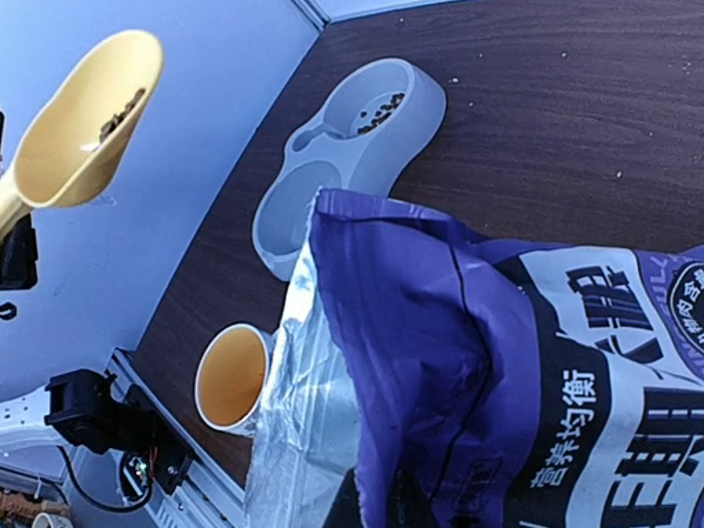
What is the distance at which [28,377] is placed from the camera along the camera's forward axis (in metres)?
0.617

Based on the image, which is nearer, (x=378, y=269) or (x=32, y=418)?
(x=378, y=269)

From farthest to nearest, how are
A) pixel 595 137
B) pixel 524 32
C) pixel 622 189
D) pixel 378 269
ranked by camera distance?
pixel 524 32, pixel 595 137, pixel 622 189, pixel 378 269

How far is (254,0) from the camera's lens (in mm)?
752

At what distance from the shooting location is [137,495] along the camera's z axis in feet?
1.777

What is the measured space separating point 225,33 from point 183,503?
0.729 m

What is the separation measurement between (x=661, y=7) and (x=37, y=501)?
119.2 cm

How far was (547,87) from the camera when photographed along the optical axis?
0.442 m

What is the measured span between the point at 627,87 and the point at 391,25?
414 millimetres

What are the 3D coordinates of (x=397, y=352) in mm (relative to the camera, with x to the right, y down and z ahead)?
(10, 20, 104)

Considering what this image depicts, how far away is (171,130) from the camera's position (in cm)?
71.3

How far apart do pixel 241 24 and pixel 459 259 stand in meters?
0.785

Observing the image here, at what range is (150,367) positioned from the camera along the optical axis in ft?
2.120

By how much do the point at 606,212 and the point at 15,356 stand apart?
2.655 ft

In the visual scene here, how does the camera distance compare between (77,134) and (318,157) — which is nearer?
(77,134)

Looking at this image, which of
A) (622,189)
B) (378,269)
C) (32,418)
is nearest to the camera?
(378,269)

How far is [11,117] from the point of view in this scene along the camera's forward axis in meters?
0.526

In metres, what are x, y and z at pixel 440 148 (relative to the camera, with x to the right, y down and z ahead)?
(0.096, -0.126, 0.495)

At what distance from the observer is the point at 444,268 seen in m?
0.130

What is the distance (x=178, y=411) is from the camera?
0.565 metres

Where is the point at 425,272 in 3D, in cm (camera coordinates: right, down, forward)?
(2.0, 0.2, 12.9)

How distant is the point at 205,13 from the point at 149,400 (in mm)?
629
